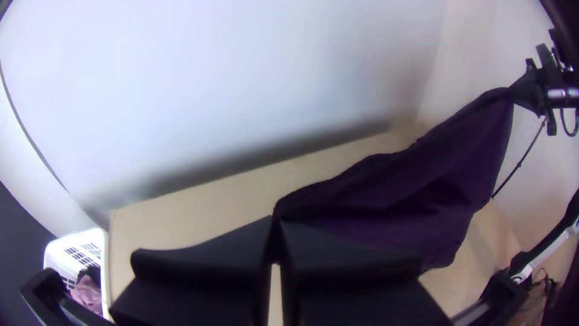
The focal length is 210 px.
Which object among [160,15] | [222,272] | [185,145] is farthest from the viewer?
[185,145]

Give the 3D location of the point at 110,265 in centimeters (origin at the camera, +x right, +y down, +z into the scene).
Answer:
(-42.5, 25.5, 36.4)

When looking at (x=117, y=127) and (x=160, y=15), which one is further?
(x=117, y=127)

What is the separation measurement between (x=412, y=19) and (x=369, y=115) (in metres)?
0.49

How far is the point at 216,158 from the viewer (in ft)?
2.45

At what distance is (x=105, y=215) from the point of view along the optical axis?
74.3 centimetres

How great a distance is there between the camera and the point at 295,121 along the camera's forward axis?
0.74 meters

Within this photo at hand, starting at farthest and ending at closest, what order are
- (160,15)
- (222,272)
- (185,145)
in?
1. (185,145)
2. (160,15)
3. (222,272)

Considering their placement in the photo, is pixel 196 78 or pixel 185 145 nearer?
pixel 196 78

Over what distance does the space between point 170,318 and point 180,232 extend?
0.48 metres

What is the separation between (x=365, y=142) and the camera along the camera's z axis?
25.19 inches

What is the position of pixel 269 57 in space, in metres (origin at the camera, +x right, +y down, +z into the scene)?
(-0.014, -0.311, 0.536)

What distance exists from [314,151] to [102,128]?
0.82m

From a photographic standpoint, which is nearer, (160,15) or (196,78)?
(160,15)

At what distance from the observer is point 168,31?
388 mm

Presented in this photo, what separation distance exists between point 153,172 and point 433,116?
139.1 cm

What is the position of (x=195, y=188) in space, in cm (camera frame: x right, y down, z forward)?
(-21.6, 5.9, 53.4)

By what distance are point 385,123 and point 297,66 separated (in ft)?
1.96

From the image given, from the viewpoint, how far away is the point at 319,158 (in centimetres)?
59.6

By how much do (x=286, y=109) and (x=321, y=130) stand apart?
0.20m

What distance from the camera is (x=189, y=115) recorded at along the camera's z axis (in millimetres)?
590

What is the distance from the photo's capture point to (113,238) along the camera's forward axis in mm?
419

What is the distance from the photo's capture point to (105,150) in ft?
1.79
